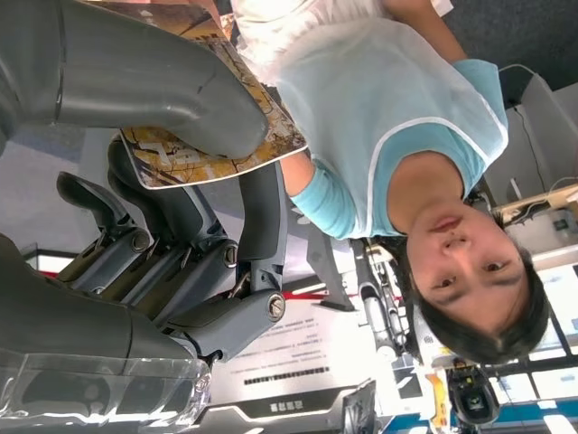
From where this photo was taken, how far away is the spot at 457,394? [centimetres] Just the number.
178.4
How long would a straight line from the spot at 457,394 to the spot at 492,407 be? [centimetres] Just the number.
14.5
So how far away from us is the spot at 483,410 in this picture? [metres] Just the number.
1.761
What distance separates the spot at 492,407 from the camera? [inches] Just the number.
69.2
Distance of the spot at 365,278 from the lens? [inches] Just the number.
80.4
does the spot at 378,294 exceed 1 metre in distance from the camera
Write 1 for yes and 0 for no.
1
